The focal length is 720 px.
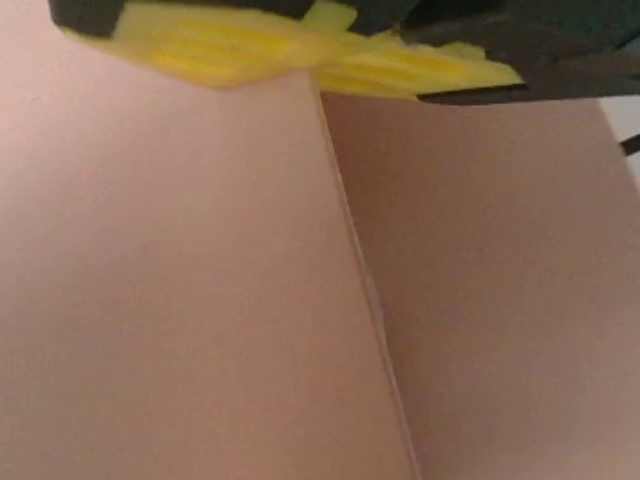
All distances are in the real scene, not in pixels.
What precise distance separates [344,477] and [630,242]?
10.4 cm

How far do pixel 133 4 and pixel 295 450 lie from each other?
2.26 inches

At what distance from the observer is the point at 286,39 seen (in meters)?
0.064

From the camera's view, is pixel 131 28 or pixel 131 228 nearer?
pixel 131 28

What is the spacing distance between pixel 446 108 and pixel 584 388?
7.8 centimetres

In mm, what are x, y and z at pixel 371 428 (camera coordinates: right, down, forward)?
(6, 22, 84)

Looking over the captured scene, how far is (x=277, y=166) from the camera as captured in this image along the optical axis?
9.7cm

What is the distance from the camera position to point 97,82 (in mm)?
134

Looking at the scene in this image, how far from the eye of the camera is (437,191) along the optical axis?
18.3 cm

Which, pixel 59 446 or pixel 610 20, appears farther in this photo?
pixel 59 446

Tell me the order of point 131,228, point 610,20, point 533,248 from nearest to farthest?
point 610,20 < point 131,228 < point 533,248

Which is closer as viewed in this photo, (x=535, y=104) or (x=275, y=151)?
(x=275, y=151)

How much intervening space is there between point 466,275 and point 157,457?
9.1 centimetres

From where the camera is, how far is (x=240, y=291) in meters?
0.101

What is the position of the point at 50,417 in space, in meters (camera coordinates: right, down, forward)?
(-0.052, 0.034, 0.138)

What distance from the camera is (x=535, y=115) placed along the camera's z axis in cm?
17.6

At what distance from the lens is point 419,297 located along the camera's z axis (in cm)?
17.8

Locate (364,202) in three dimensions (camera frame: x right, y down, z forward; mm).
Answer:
(12, -9, 190)

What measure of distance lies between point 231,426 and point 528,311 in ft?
0.296

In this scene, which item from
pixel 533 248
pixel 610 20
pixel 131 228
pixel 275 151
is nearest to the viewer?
pixel 610 20

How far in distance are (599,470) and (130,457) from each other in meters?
0.101

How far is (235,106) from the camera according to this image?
0.342ft

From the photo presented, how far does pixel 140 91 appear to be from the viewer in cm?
12.4
